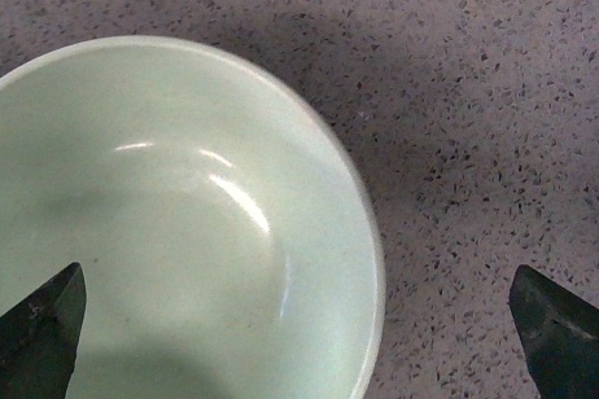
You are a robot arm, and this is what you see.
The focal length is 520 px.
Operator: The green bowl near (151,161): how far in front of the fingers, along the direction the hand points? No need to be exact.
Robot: 8 centimetres.
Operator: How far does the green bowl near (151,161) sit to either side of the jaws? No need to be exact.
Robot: Left by 4 centimetres.
